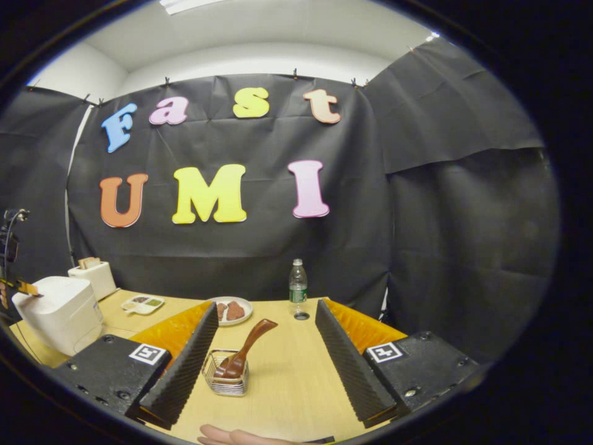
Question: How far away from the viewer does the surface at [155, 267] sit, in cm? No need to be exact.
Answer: 72 cm from the camera.

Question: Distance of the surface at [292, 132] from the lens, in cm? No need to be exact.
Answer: I'd say 88 cm.

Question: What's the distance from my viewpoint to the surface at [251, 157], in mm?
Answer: About 865 mm from the camera.

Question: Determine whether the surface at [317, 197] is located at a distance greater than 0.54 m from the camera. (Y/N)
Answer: Y

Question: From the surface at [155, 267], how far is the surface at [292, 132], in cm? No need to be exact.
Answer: Looks like 99 cm.

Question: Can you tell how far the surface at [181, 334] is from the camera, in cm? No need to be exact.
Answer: Approximately 8 cm.

